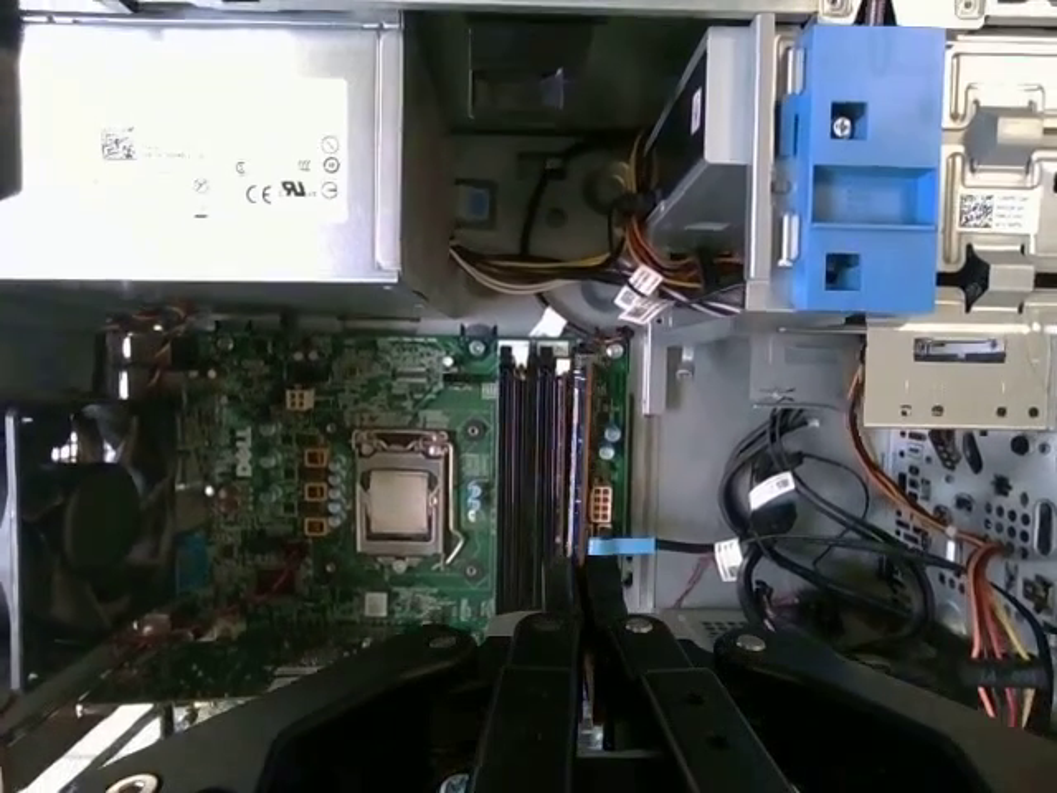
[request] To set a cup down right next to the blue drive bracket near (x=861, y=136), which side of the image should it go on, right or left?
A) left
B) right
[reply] B
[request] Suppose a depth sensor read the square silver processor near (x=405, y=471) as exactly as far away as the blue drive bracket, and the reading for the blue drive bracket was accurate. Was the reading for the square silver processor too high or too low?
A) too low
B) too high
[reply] A
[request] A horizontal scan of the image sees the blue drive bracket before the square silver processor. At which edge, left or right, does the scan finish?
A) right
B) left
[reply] B
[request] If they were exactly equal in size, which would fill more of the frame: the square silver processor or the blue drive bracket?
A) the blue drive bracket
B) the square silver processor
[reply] A
